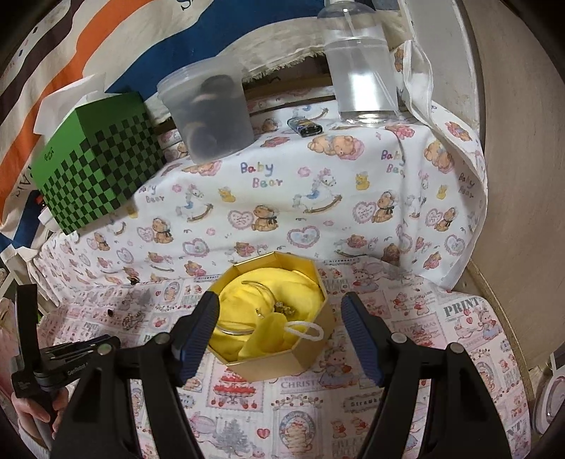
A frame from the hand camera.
What's the camera's distance to the gold box located at 283,367? I need it in meters.
Estimated at 0.141 meters.
the depth at the lighter located at 304,126? I need it in meters.
Somewhere near 0.188 meters.
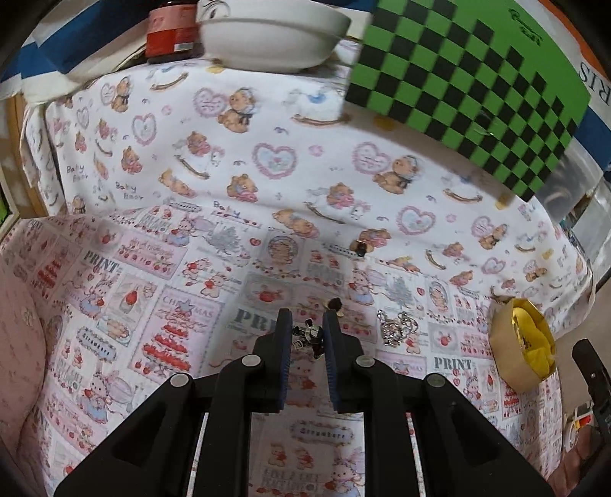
What's the camera's distance to the point at 302,110? I need it in meters.
Estimated at 0.140 meters.
the depth at the point at 466,180? I need it in meters.
Somewhere near 0.150 meters.
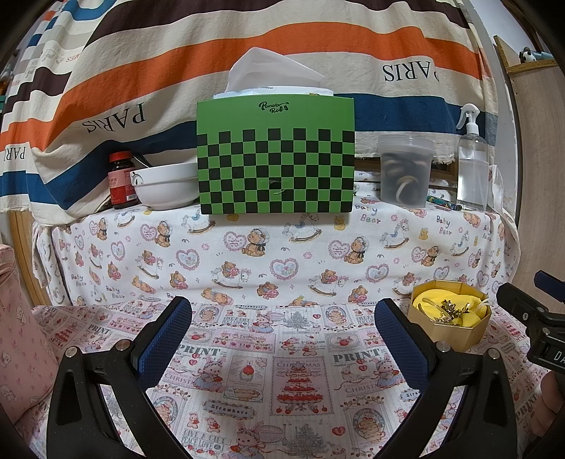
What's the camera's distance to the white bowl located at 166,187? I need it in meters.
Estimated at 0.242 meters.
the depth at the green checkered tissue box located at 275,159? I need it in meters.
Somewhere near 0.216 meters.
